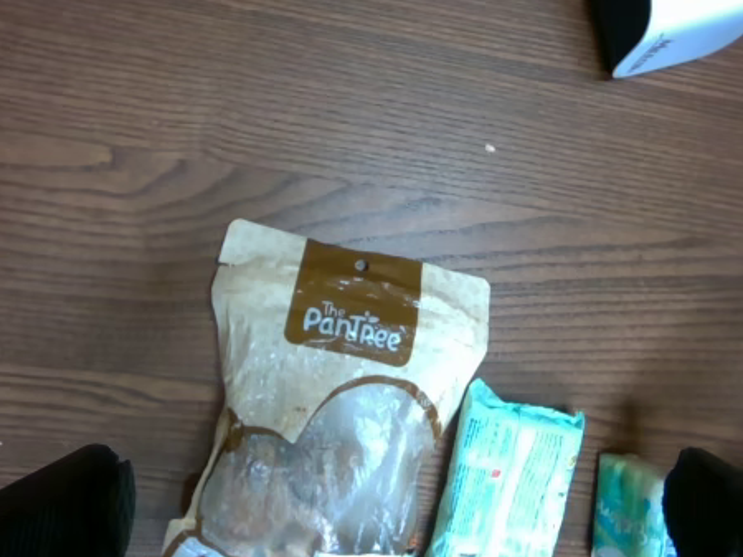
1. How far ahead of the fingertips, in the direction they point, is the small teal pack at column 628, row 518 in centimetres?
14.9 centimetres
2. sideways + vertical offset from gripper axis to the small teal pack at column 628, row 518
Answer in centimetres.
14.4 centimetres to the right, 18.4 centimetres down
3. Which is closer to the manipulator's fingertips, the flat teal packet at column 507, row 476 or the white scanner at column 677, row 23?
the flat teal packet
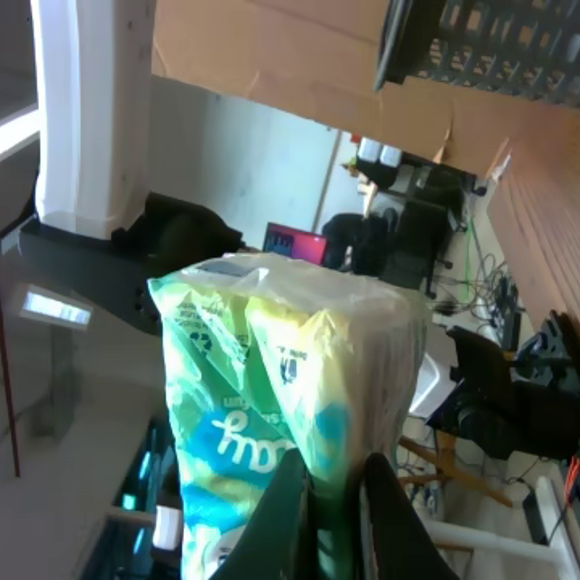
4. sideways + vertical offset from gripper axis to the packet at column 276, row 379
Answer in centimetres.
1.2 centimetres to the left, 2.2 centimetres up
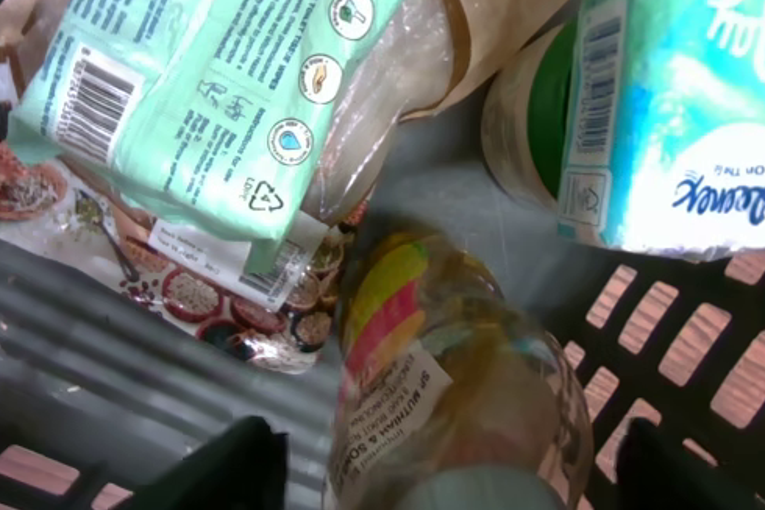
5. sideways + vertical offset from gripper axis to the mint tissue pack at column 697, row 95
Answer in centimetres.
5.7 centimetres to the right, 5.8 centimetres up
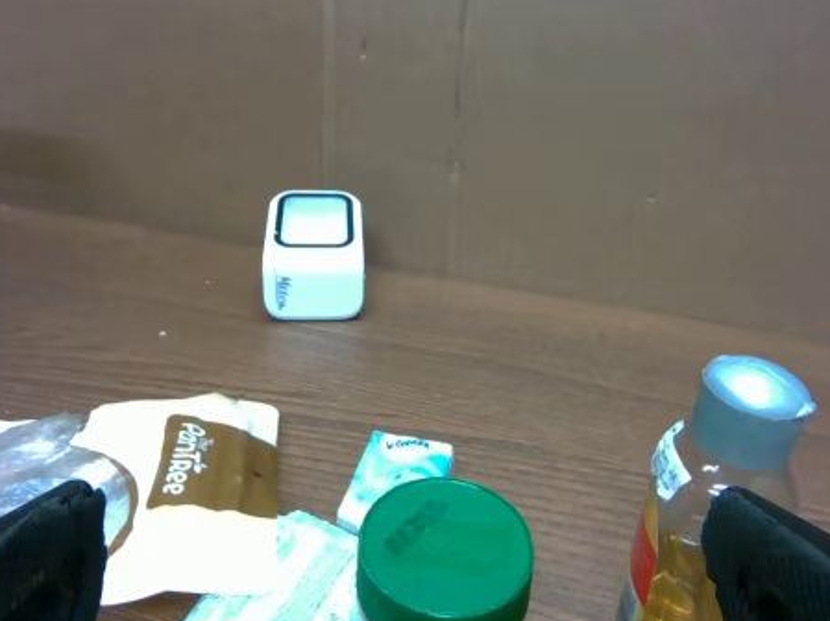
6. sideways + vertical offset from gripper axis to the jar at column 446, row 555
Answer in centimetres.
0.9 centimetres to the right, 10.2 centimetres down
